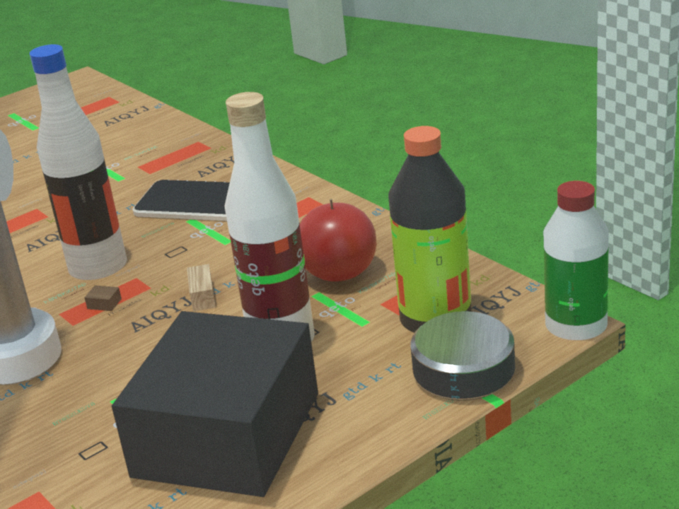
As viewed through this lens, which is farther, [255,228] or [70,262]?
[70,262]

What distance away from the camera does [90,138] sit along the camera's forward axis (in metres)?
1.134

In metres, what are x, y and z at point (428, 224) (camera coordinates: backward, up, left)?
(-0.992, 0.025, -0.074)

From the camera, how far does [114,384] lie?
1035 millimetres

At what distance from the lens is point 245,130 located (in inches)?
37.49

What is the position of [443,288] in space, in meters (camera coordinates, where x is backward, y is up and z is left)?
(-1.025, -0.029, -0.089)

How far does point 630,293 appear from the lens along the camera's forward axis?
7.929 feet

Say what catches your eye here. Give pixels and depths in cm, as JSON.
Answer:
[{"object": "can", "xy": [462, 355], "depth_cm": 96.0}, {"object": "box", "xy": [218, 402], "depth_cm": 87.9}]

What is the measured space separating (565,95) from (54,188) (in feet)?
7.662

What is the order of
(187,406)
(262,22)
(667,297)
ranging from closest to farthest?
(187,406)
(667,297)
(262,22)

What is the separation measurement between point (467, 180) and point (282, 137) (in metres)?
0.582

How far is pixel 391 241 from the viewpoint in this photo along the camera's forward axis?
3.928 ft

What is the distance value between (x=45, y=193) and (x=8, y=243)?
1.203ft

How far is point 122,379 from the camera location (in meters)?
1.040

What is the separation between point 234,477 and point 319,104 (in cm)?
257.3

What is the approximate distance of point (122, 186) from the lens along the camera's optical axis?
136.4 centimetres

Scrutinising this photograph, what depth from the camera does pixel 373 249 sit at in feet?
3.686

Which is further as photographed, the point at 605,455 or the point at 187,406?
the point at 605,455
